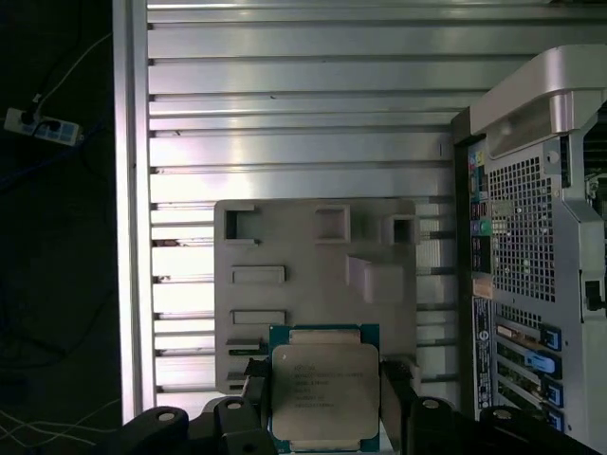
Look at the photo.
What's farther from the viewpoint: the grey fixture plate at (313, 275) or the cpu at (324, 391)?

The grey fixture plate.

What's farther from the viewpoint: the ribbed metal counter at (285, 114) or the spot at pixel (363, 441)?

The ribbed metal counter at (285, 114).

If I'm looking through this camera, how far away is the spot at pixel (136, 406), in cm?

About 40.4 cm.

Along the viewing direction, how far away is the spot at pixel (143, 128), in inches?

About 16.0 in.

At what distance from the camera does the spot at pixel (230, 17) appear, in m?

About 0.411 m.

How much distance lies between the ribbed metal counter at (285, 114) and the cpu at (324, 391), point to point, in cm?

About 33.1 cm.

